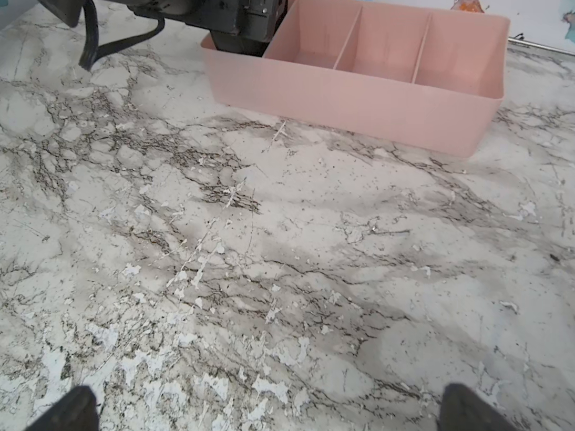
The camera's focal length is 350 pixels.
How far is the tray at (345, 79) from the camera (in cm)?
35.5
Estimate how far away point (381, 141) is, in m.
0.368
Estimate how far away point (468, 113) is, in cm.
30.5
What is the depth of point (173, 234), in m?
0.334
